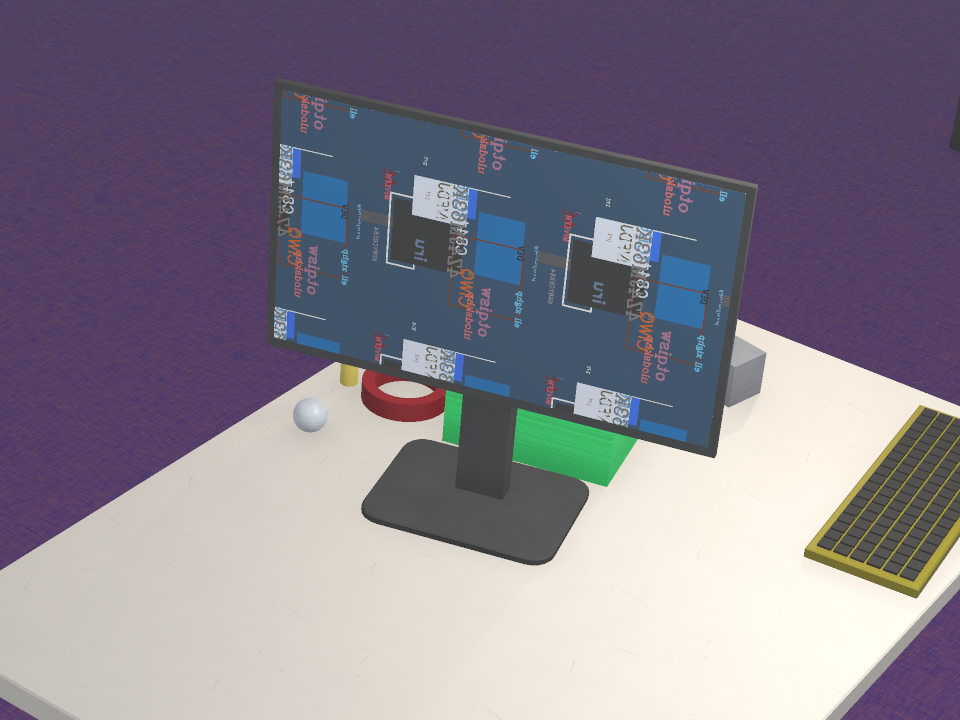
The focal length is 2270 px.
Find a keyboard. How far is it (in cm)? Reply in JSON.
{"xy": [900, 509], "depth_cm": 251.3}
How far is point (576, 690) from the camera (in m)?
2.23
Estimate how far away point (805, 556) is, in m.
2.45
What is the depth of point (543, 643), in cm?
228.8
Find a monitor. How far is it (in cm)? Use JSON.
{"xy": [502, 297], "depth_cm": 234.8}
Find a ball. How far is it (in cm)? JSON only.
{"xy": [310, 414], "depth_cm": 256.2}
